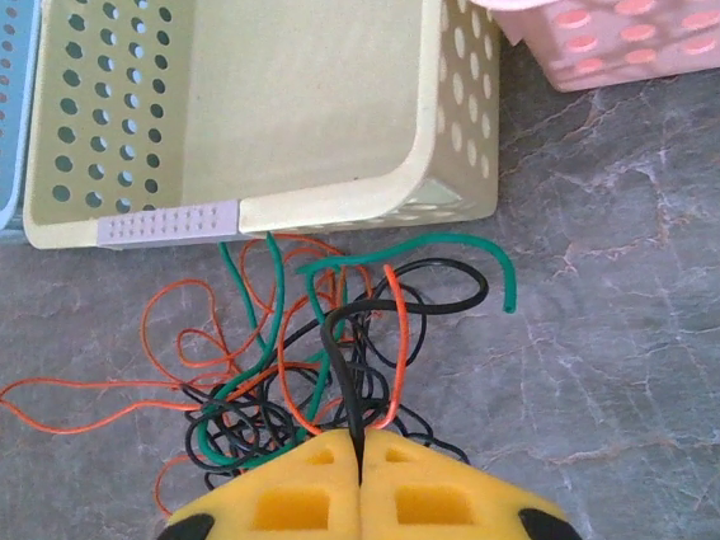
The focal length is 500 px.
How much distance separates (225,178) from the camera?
276 millimetres

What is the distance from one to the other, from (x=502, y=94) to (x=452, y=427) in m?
0.134

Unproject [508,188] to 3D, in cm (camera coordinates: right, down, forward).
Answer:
(5.8, -3.2, 19.2)

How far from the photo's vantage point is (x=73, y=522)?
1.073 ft

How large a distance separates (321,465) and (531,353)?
125mm

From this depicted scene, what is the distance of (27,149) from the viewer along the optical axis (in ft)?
0.774

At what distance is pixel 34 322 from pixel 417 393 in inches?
12.88

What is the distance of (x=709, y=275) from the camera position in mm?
155

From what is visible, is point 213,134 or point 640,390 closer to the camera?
point 640,390

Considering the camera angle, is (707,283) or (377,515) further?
(707,283)

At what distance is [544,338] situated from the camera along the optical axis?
0.589 ft

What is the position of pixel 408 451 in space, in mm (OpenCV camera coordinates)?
(8, 30, 81)

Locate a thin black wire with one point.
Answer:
[352, 388]

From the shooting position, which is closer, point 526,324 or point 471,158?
point 471,158

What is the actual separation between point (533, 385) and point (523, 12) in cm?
12.3

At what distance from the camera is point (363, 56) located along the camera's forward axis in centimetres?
23.1

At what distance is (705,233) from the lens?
0.157 metres

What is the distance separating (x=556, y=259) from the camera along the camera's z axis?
7.09 inches
